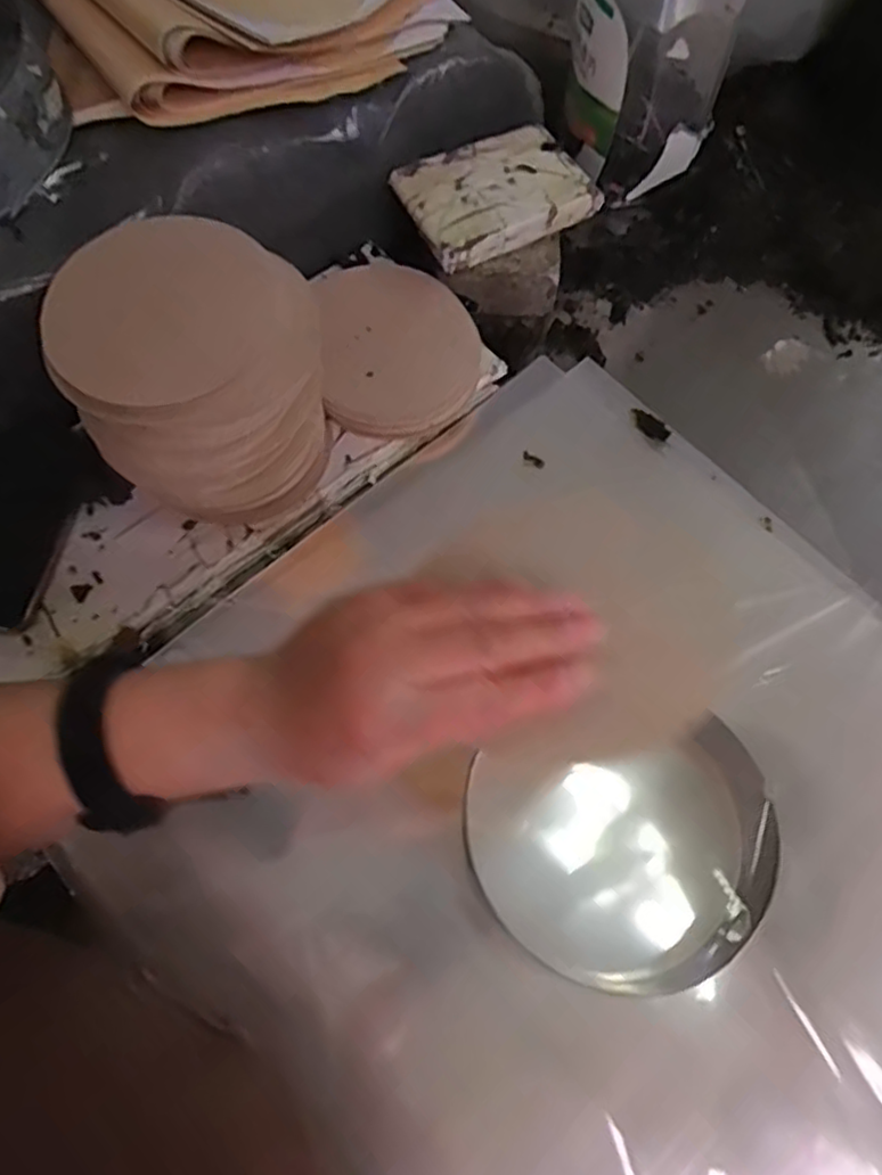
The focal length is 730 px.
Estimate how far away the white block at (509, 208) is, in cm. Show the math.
Edges: (417, 229), (579, 166)
Physical size ~ 14.2 cm
Size in pixels = sqrt((579 - 417)**2 + (229 - 166)**2) = 174 px
Distance = focal length * physical size / size in pixels = 730 * 14.2 / 174 = 59.6 cm
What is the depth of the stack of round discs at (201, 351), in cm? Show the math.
Edges: (191, 215), (193, 518)
Physical size ~ 20.7 cm
Size in pixels = sqrt((193 - 191)**2 + (518 - 215)**2) = 303 px
Distance = focal length * physical size / size in pixels = 730 * 20.7 / 303 = 49.9 cm
